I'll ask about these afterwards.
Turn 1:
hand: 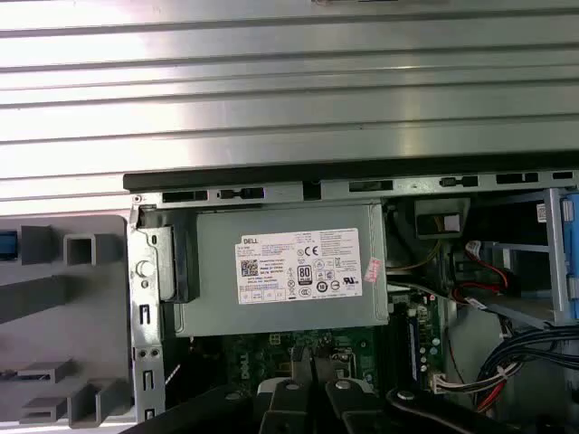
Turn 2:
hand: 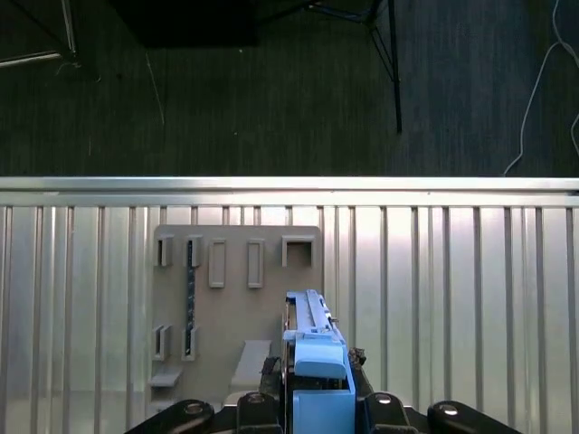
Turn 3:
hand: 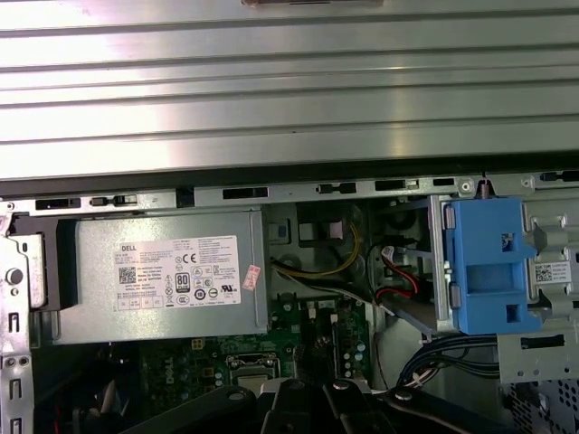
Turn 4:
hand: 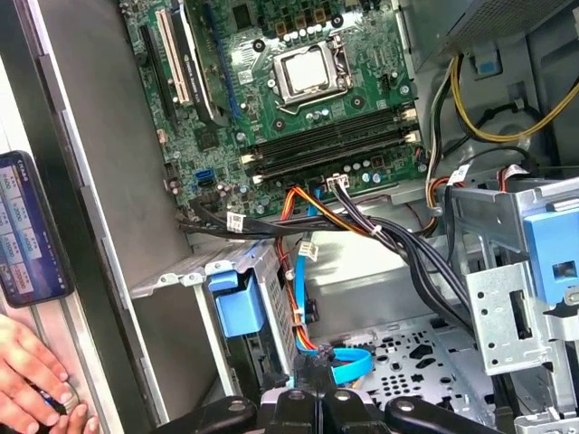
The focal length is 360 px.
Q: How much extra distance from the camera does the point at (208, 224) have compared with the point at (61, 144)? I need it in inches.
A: Approx. 4.1 in.
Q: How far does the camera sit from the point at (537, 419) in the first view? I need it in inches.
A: Approx. 14.7 in.
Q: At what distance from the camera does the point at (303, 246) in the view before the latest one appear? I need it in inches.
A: Approx. 14.6 in.
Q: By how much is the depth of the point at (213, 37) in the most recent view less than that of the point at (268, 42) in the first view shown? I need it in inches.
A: 2.5 in.
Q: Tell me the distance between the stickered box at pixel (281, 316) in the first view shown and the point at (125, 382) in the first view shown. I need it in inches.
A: Approx. 9.5 in.
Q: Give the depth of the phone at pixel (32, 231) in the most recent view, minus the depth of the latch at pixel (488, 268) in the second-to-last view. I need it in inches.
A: 6.6 in.
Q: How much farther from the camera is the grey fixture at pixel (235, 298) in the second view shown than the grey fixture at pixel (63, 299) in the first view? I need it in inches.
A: 2.7 in.
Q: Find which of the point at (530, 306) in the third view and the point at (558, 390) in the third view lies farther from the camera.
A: The point at (558, 390) in the third view.
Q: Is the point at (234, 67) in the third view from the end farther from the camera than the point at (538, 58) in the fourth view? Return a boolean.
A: True
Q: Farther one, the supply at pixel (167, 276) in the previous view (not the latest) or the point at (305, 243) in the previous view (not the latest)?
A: The point at (305, 243) in the previous view (not the latest).
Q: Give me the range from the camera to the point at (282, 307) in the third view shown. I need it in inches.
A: Approx. 14.3 in.
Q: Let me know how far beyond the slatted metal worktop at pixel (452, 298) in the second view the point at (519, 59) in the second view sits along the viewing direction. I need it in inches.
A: Approx. 30.5 in.
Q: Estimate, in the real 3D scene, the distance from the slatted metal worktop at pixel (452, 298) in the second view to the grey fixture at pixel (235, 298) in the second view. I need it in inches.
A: Approx. 10.5 in.
